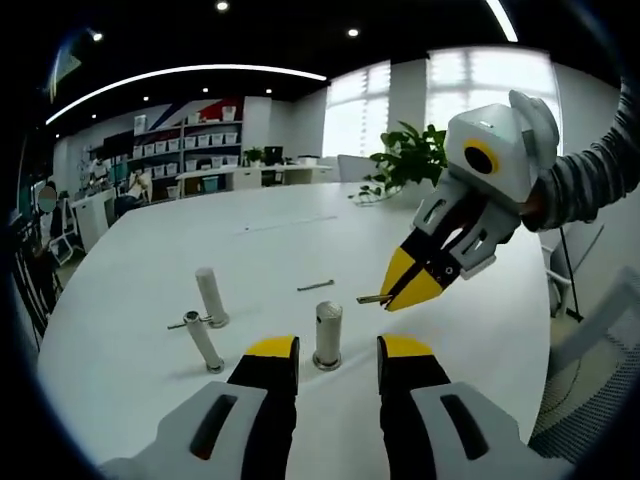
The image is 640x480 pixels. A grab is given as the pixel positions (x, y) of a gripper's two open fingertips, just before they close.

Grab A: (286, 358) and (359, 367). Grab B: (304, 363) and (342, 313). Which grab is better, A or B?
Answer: B

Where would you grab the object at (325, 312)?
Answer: [[301, 325], [355, 348]]

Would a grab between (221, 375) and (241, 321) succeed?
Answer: No

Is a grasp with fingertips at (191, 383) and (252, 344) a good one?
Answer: No

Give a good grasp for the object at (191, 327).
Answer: [[192, 353], [212, 327]]

